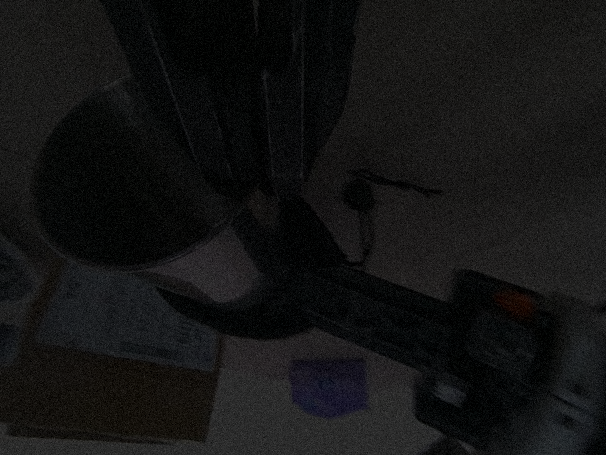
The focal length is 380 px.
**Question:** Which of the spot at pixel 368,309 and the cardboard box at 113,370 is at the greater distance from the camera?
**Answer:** cardboard box at 113,370

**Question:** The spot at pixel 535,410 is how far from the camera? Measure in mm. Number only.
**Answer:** 116

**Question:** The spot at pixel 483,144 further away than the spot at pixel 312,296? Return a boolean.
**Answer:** true

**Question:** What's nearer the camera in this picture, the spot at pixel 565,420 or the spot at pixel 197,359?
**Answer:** spot at pixel 565,420

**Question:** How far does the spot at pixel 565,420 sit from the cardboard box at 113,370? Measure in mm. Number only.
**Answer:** 255

